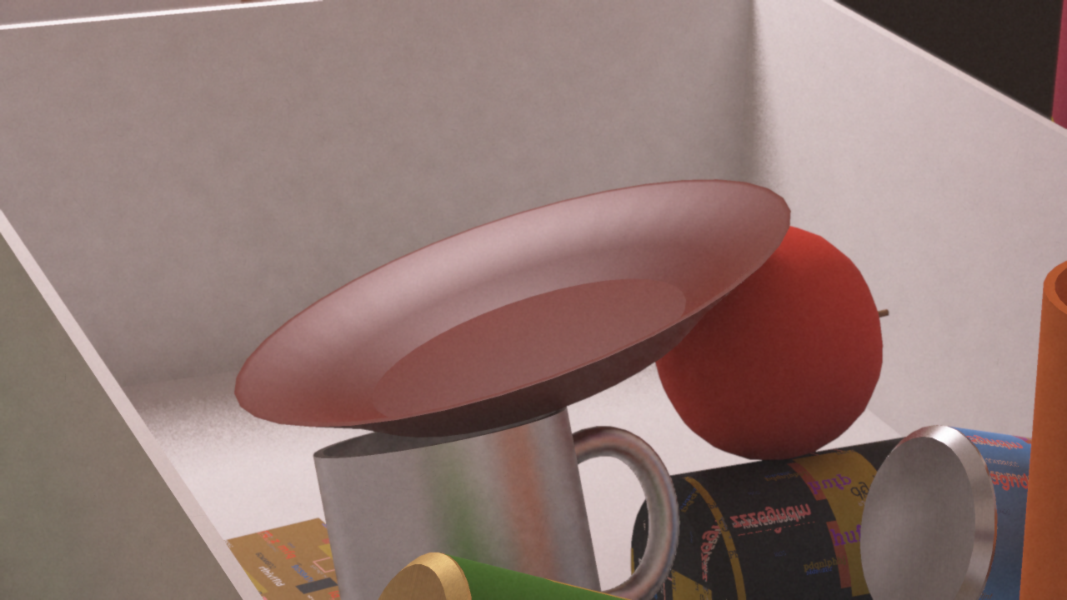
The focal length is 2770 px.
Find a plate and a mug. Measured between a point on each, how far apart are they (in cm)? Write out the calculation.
Plate: pixel (515, 312), depth ~ 95.9 cm
Mug: pixel (486, 503), depth ~ 83.2 cm
Gap in the image plane ~ 5.8 cm
Depth gap = 95.9 - 83.2 = 12.7 cm
Total distance = sqrt(gap in the image plane**2 + depth gap**2) = sqrt(5.8**2 + 12.7**2) = 14.0 cm
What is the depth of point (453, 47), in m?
1.216
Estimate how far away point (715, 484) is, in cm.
95.1
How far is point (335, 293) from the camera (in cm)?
98.1
